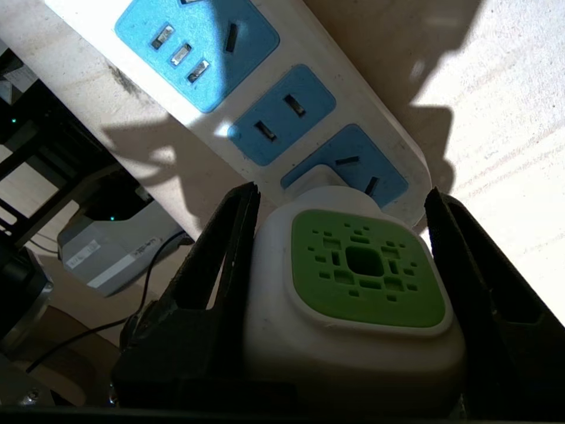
Prompt: how far is pixel (x=309, y=82) from pixel (x=338, y=136) in real life
Response: approximately 0.8 inches

Prompt: How far away does pixel (x=348, y=49) sit from the point where this was shot?
Response: approximately 5.5 inches

Prompt: Guess how far pixel (x=68, y=158) is from the lens.
Response: approximately 28.0 inches

Prompt: What's the z-distance of pixel (x=338, y=136) from the camera?
Response: approximately 5.1 inches

Prompt: distance from pixel (x=371, y=48) to pixel (x=534, y=95)?
Response: approximately 2.8 inches

